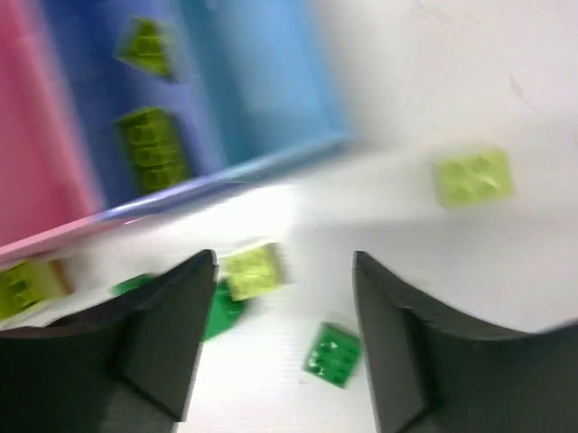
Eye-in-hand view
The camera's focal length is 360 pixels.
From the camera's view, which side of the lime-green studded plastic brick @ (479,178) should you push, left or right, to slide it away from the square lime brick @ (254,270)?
Left.
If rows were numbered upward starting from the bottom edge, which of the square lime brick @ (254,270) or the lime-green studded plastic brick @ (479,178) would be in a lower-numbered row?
The square lime brick.
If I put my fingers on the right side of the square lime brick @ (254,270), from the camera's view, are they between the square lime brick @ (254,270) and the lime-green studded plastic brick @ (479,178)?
Yes.
